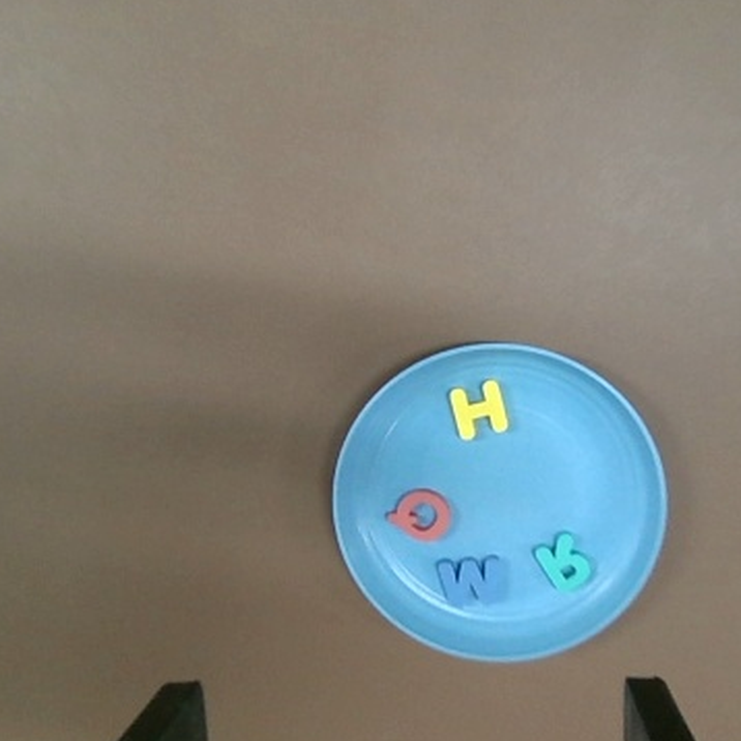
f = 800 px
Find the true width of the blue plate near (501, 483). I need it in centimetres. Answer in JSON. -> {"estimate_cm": 19.5}
